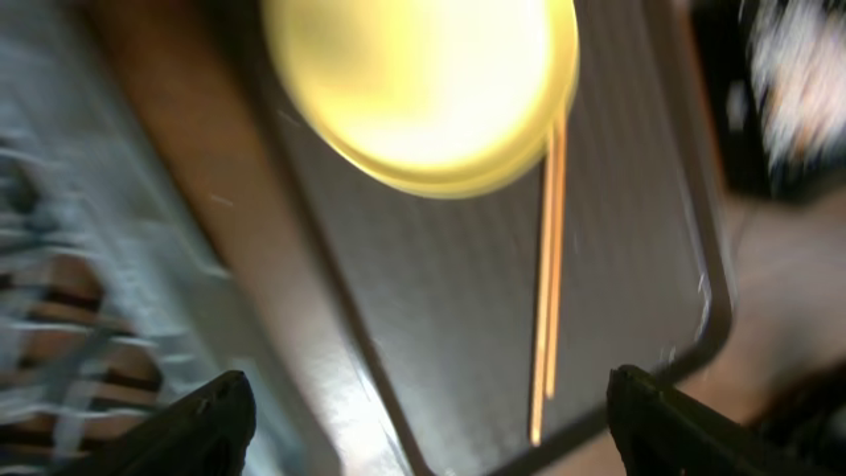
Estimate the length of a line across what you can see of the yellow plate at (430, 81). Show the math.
Actual span ≈ 17.7 cm
Edges: (292, 99), (571, 99)
Span in pixels = 571 - 292 = 279 px
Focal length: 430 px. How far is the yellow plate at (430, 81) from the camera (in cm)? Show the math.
Depth = focal length × actual span / span in pixels = 430 × 17.7 / 279 = 27.3 cm
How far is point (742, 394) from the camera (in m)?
0.394
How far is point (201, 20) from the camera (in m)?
0.230
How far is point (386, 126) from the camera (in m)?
0.255
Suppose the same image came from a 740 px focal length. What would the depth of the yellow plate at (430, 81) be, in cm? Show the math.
Depth = focal length × actual span / span in pixels = 740 × 17.7 / 279 = 46.9 cm
